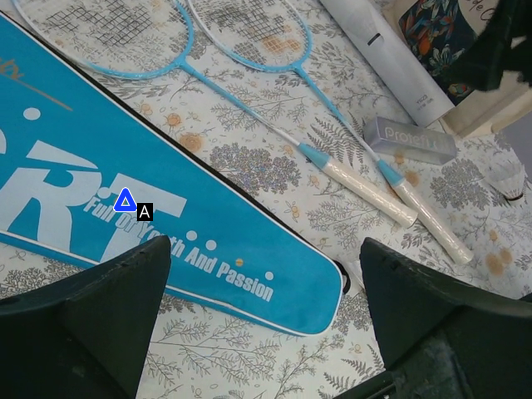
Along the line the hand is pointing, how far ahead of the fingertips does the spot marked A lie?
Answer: roughly 15.0 cm
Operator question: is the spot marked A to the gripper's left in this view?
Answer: yes
